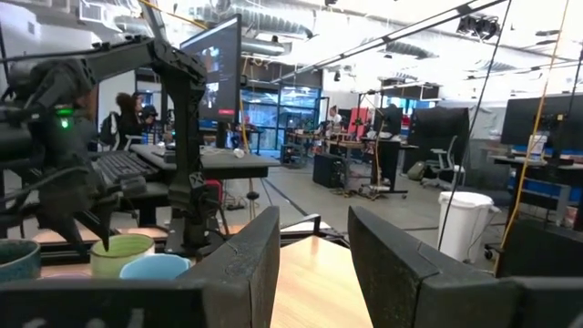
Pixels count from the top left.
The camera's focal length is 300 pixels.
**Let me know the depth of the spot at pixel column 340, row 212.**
392cm

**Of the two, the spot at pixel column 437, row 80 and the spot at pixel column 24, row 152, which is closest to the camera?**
The spot at pixel column 24, row 152

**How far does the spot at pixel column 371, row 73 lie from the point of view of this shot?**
550cm

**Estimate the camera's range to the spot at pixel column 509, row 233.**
210cm

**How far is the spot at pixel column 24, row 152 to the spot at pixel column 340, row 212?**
375cm

